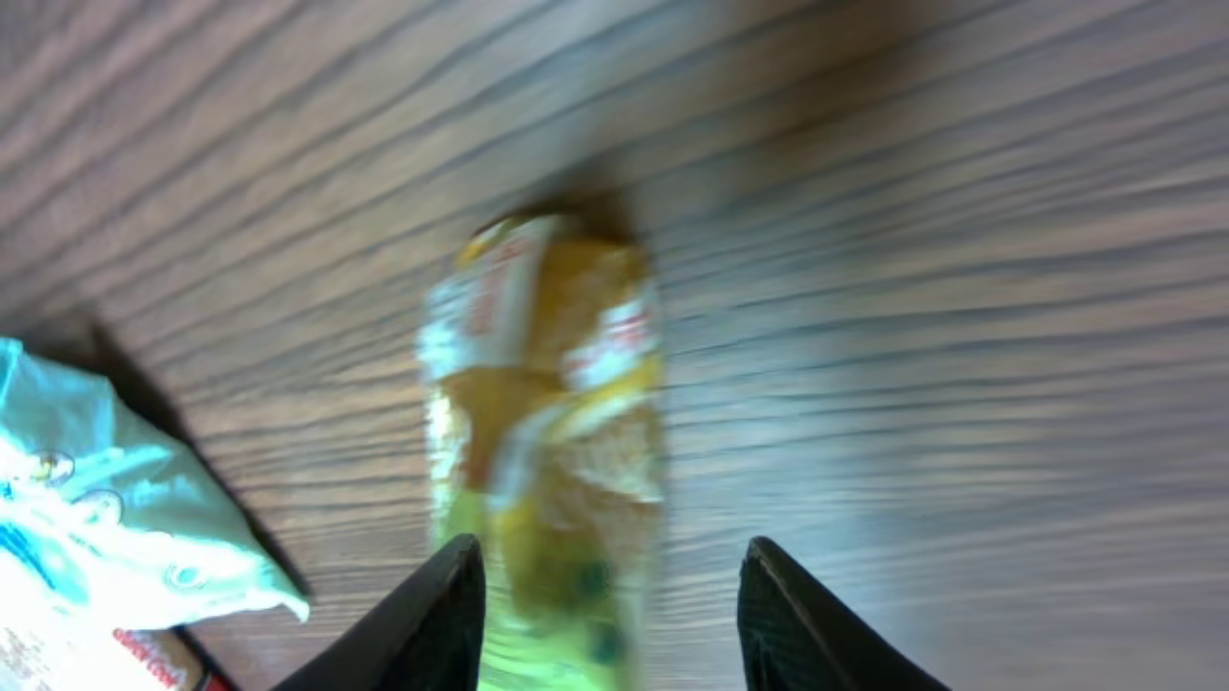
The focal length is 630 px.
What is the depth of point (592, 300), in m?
0.11
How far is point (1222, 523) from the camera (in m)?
0.14
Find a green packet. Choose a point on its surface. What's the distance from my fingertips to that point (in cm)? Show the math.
Where the fingertips would meet: pixel (607, 570), depth ≈ 9.5 cm
Green packet: pixel (125, 536), depth ≈ 17.2 cm
Forward = object depth − fingertip depth = 17.2 − 9.5 = 7.7 cm
Right of the fingertips ≈ -13.5 cm
Down from the fingertips ≈ 1.9 cm
Distance = √(forward² + right² + down²) = √(7.7² + (-13.5)² + 1.9²) = 15.7 cm
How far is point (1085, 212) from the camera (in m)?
0.11
